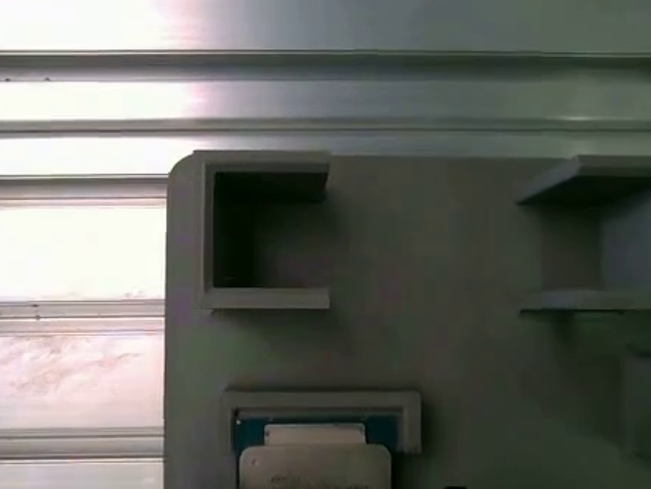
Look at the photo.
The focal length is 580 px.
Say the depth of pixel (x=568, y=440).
178 mm
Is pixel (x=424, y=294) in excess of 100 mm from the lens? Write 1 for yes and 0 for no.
1
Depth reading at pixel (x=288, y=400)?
165 mm
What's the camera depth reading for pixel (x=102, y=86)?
187 mm
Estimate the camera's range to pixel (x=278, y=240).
178 mm
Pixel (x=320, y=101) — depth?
191 mm
